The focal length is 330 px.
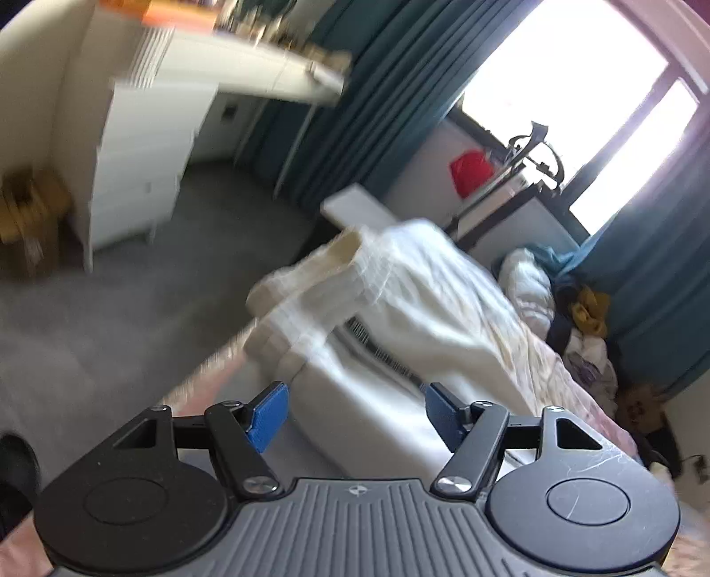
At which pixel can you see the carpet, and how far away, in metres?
(133, 311), 0.909 metres

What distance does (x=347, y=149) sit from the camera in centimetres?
170.2

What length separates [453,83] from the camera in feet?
4.44

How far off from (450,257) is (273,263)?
975 mm

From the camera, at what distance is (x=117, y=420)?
68.1 cm

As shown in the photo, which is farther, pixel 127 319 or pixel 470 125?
pixel 470 125

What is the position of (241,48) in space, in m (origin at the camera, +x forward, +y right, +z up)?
(0.730, -0.344, 0.785)

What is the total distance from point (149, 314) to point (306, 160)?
4.100ft

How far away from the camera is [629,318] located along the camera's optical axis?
4.940ft

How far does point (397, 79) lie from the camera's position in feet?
4.82

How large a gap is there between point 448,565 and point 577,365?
58.73 inches

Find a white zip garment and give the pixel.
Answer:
(400, 284)

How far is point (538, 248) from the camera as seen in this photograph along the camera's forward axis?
145.8cm

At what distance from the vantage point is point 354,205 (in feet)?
4.07

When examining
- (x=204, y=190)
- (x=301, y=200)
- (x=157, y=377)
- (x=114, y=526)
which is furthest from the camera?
(x=301, y=200)

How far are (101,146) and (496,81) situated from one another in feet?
6.14

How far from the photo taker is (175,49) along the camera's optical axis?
1.815 ft

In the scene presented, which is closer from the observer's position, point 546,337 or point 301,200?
point 546,337

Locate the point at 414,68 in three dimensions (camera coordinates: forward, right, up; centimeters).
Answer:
(138.2, 30.1, 124.8)
